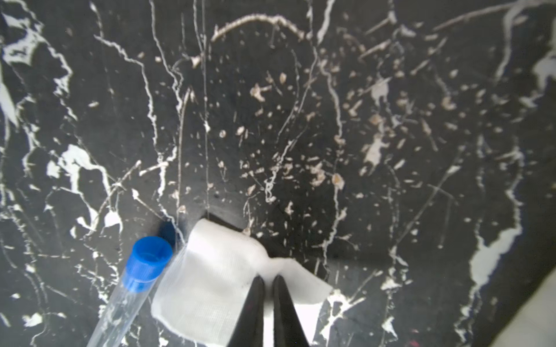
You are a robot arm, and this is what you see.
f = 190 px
<question>depth of pixel 186,64
(in mm) No need to be exact.</question>
<answer>70</answer>
<question>Can you tell how far pixel 312,190 is from the camera in mm? No need to be exact.</question>
<answer>78</answer>
<question>Estimate the distance from the camera to pixel 291,138. (in mm) No need to be exact.</question>
<answer>74</answer>
<question>Find the depth of pixel 145,146. (in mm) No need to be exact.</question>
<answer>78</answer>
<question>Compute the depth of pixel 333,205 in camera coordinates. (in mm) No need to be exact.</question>
<answer>79</answer>
